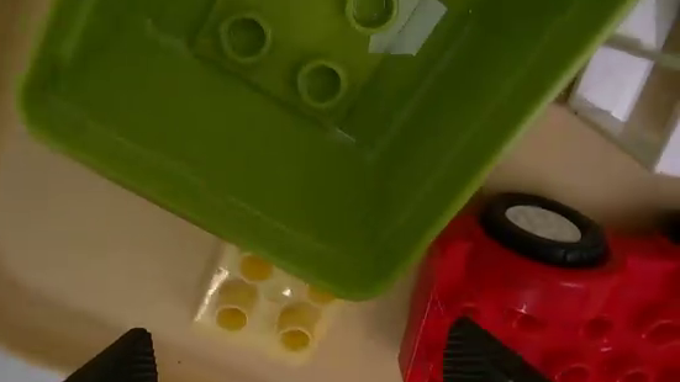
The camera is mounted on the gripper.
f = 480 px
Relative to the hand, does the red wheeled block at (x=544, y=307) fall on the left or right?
Looks like right.
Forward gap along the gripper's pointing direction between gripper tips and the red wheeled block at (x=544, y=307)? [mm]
19 millimeters from the fingertips.
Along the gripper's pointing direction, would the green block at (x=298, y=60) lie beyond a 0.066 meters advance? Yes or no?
No.
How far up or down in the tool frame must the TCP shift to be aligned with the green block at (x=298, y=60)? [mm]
The gripper's vertical error to the green block at (x=298, y=60), expressed in its own frame, is 51 millimeters up.
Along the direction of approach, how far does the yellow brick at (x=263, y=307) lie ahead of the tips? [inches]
1.4 inches forward.
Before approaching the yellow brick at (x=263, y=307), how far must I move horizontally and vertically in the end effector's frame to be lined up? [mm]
It's 10 millimeters left and 21 millimeters down in the gripper's frame.
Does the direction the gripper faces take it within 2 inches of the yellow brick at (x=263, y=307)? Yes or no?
Yes.
